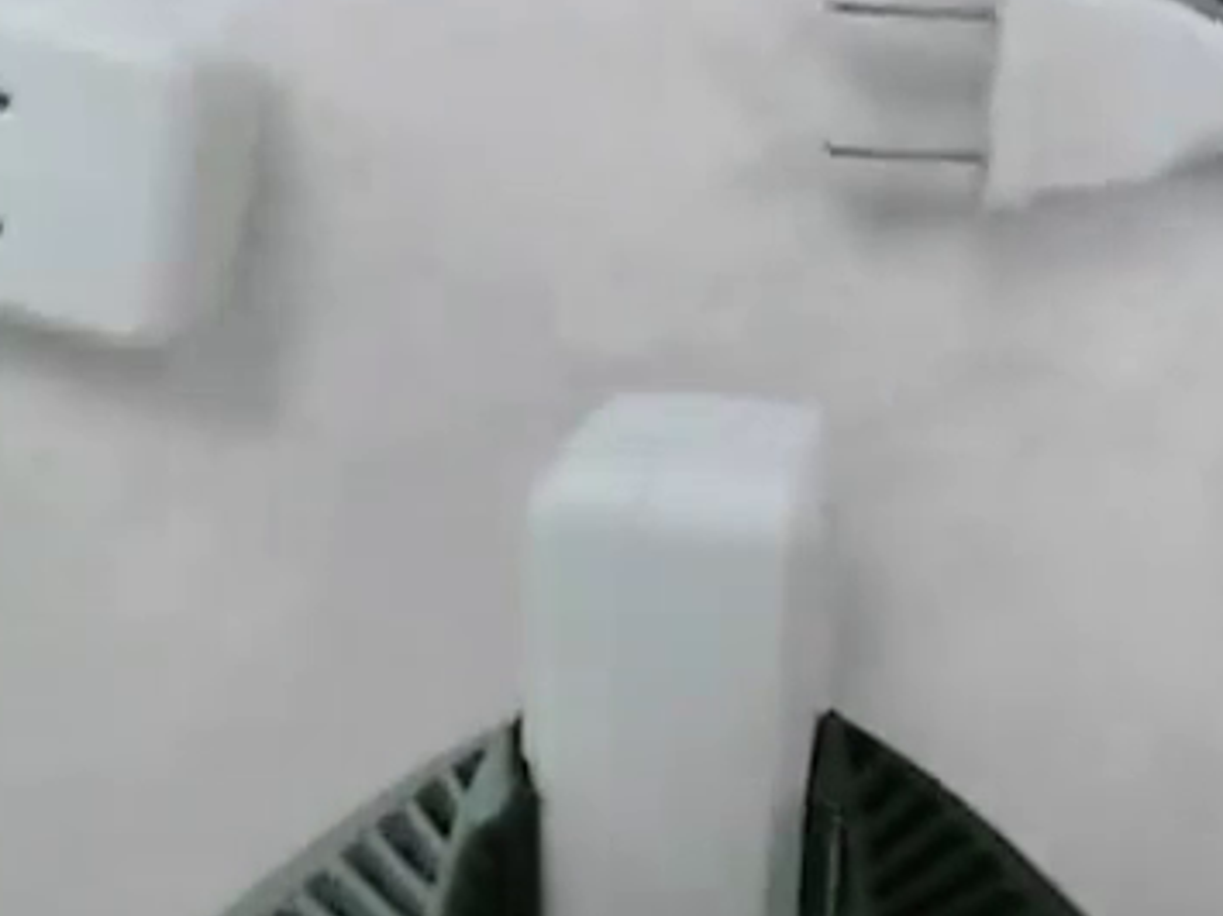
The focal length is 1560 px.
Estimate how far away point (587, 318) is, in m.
0.144
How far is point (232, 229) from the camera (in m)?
0.141
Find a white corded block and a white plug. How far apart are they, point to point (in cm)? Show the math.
White corded block: pixel (676, 683), depth ≈ 11.9 cm
White plug: pixel (32, 173), depth ≈ 13.9 cm
Difference in the image plane ≈ 7.0 cm
Depth difference = 13.9 - 11.9 = 2.0 cm
Distance = √(difference in the image plane² + depth difference²) = √(7.0² + 2.0²) = 7.3 cm
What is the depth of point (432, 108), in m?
0.136
